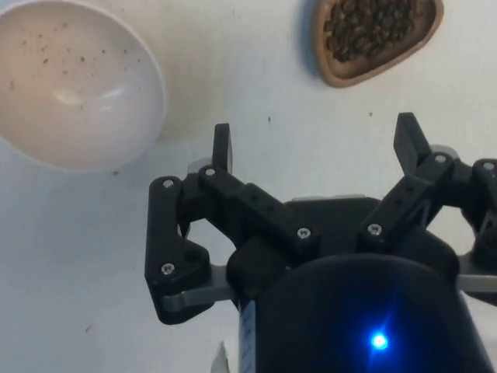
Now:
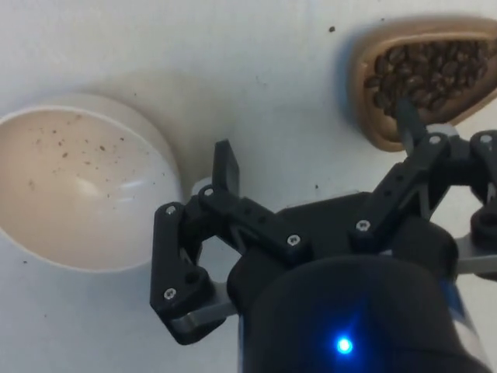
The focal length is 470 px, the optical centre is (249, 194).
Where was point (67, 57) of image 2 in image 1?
out of view
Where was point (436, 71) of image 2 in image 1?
[376, 23]
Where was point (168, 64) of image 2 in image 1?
out of view
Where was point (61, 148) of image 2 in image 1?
[43, 54]
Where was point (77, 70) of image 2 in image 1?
out of view
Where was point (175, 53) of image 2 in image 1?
out of view
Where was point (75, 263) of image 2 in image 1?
[52, 160]
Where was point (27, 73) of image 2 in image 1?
out of view
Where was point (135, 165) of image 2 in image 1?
[111, 79]
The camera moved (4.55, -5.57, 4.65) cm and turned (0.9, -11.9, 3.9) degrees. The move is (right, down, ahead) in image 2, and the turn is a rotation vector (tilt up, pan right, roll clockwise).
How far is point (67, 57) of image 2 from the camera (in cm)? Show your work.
Same point in image 1: out of view, so can't triangulate
Depth by eye ≈ 28.3 cm
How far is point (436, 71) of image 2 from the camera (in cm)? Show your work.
Same point in image 1: (376, 23)
Lens distortion: small
Without the rotation = (376, 23) rotated by (-0.9, 11.9, -3.9) degrees = (474, 6)
Parallax in y = 6 - 71 = -65 px
Pixels from centre = 6 - 194 = -188 px
Depth = (focal length * move down - pixels from centre * move ahead) / parallax = (470 * (-5.57) - (-188) * 4.65) / (-65) = (-2617.9 - (-874.2)) / (-65) = -1743.7 / (-65) = 26.8 cm
